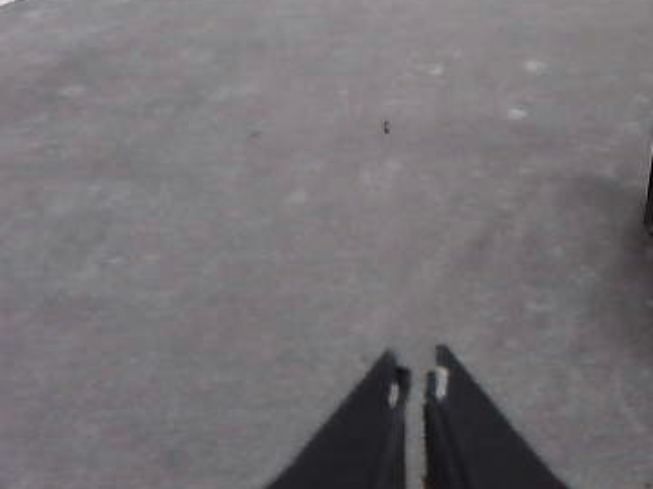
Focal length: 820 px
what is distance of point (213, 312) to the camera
0.349 m
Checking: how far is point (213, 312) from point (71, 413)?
0.066 m
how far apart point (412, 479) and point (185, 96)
0.456 m
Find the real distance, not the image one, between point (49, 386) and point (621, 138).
0.305 m
